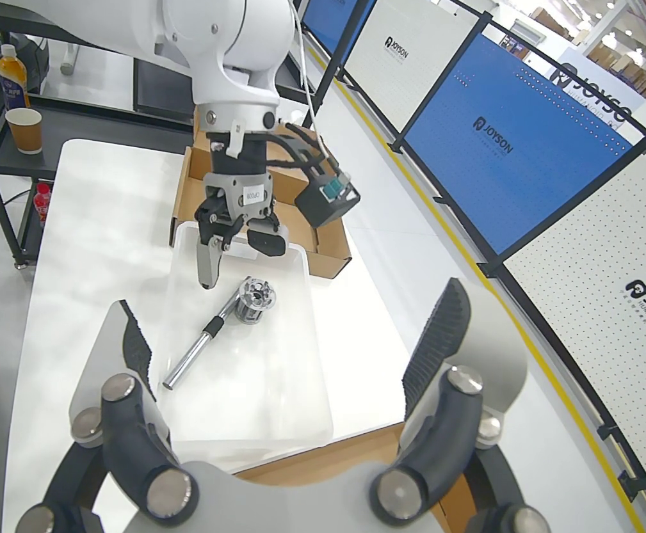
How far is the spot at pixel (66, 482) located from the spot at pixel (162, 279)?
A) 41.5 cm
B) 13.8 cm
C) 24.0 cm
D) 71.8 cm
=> A
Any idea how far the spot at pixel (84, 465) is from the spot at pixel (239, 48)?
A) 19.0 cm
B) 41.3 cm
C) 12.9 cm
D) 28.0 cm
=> D
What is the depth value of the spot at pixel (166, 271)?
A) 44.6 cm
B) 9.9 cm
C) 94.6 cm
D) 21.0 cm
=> A
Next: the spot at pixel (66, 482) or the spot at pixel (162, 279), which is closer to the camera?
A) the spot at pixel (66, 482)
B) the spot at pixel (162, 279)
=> A
